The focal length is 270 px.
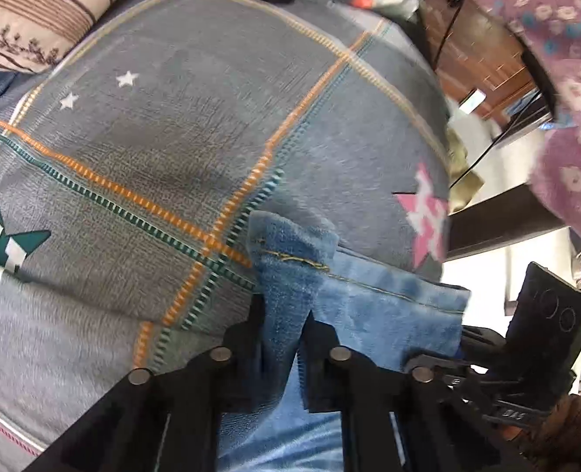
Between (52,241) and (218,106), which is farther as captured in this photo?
(218,106)

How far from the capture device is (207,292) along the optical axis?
0.447 feet

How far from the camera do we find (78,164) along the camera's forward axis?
0.408 ft

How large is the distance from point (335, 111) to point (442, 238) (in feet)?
0.492

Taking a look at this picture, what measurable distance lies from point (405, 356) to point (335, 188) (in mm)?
133

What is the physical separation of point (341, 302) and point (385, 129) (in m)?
0.148

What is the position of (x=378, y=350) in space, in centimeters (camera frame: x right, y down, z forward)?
(6.0, 7.8, 16.4)

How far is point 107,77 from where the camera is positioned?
13.9 cm

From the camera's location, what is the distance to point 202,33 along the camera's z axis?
0.171m

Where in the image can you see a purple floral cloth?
(576, 55)

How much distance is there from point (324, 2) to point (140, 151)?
0.271m

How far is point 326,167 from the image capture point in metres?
0.177

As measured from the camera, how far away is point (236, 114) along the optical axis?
0.537 feet

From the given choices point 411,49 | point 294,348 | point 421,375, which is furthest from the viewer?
point 411,49

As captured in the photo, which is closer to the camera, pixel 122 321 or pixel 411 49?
pixel 122 321

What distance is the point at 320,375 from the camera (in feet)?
0.261

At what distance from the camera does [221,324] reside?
135 mm

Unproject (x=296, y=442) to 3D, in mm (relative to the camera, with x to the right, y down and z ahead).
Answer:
(5, 127, 130)

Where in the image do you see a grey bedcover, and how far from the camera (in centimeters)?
[161, 156], 14.2 centimeters
